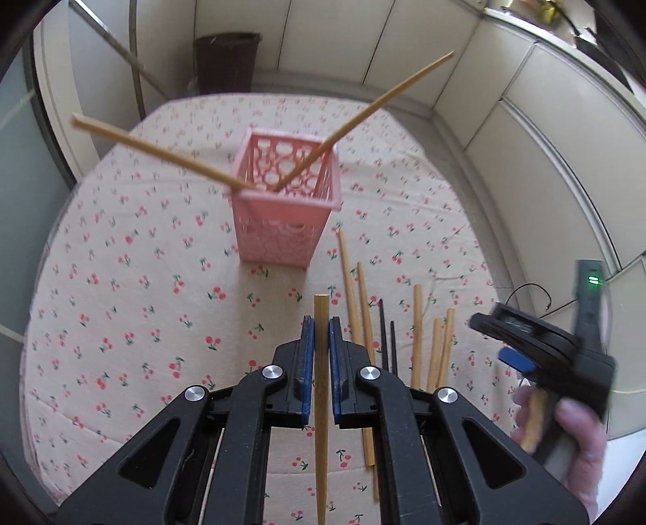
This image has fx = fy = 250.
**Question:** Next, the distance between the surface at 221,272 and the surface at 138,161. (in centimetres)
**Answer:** 23.4

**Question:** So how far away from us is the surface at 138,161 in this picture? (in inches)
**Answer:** 10.4

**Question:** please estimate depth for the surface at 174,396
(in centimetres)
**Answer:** 16.0

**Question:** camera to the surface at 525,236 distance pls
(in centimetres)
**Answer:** 59.9

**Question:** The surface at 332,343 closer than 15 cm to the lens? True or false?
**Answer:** true

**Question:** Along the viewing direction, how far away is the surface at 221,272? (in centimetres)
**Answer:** 22.3

